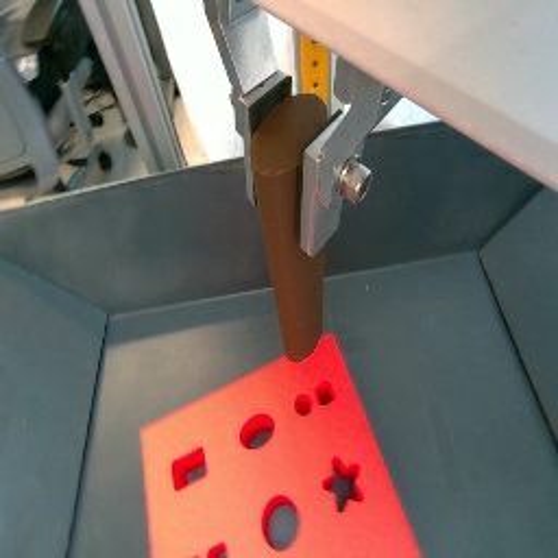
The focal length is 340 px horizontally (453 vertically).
more distant of the surface at (92, 177) / the surface at (482, 308): the surface at (92, 177)
lens-to-surface at (144, 524) distance: 371 mm
estimated 3D distance, the surface at (482, 308) to the surface at (260, 186): 420 mm
3D dist the surface at (144, 349) to the surface at (83, 57): 993 mm
estimated depth of the surface at (83, 57): 1103 mm
distant one of the surface at (192, 489), the surface at (144, 349): the surface at (144, 349)
